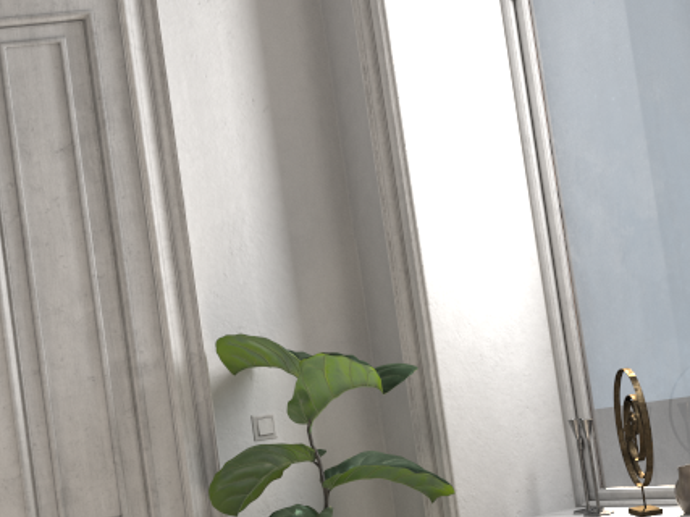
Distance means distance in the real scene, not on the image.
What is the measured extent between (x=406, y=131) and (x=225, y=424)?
106 cm

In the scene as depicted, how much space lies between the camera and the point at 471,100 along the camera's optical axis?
4607 millimetres

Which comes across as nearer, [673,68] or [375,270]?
[673,68]

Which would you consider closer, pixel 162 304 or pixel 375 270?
pixel 162 304

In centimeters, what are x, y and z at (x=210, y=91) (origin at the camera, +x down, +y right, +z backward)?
(-52, -42, -455)

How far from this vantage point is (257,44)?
467 cm

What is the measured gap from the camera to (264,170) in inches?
181

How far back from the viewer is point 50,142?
4394mm

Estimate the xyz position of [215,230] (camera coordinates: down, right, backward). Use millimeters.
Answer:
(-87, -401, -4485)

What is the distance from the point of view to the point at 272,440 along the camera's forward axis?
4.47 m

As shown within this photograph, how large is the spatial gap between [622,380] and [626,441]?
28 cm

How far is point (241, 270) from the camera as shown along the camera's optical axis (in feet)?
14.8

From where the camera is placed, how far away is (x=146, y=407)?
170 inches

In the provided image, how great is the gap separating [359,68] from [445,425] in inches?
46.6

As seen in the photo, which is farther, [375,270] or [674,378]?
[375,270]

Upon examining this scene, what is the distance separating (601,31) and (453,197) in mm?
686

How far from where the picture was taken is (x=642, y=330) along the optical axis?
4323mm

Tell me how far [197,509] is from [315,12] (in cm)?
168

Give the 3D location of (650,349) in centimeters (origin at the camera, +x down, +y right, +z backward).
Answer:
(28, 93, -430)

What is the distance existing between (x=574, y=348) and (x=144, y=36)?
65.6 inches

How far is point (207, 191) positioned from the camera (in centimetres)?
449
